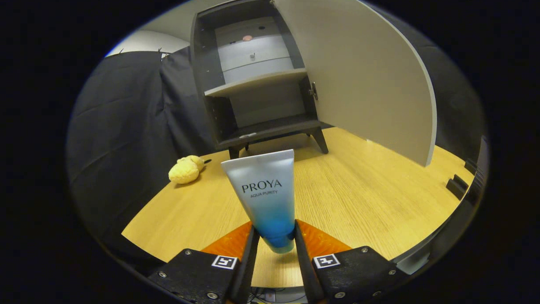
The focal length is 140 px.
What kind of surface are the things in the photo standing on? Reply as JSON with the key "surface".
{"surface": "light wooden tabletop"}
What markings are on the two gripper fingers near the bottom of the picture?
Each side of the gripper has a small black-and-white square marker on it.
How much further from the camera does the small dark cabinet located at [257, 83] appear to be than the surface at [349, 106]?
Around 204 mm, I think.
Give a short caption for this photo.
Gripper holding a tube near an open cabinet
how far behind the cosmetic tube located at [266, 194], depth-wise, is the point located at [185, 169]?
Roughly 383 mm farther from the camera.
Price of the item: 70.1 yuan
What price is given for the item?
The price given is 70.1 yuan.
